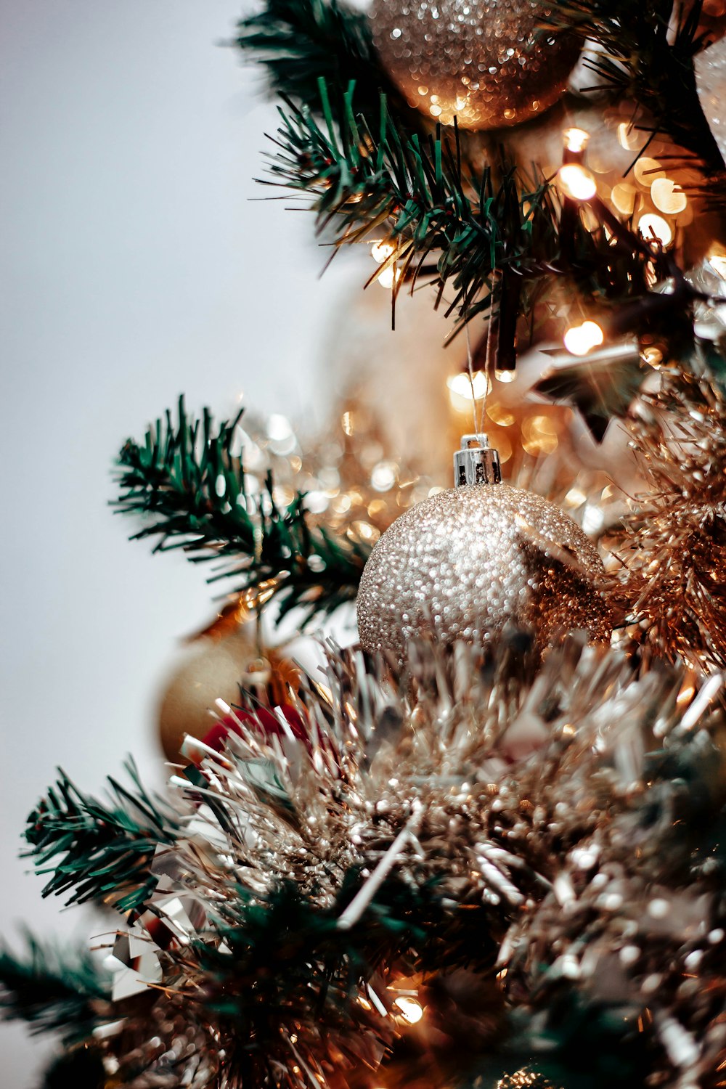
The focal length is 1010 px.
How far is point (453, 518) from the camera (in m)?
0.251
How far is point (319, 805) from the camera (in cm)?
21.0
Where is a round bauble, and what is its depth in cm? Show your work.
Pixel: (481, 573)
Edges: (361, 581), (601, 564)
Size in the image = sqrt((601 - 361)^2 + (581 - 564)^2) = 241 px
Real size: about 5.9 cm
Distance from the camera = focal length * real size / size in the image = 1010 * 5.9 / 241 = 24.7 cm
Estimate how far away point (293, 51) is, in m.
0.320
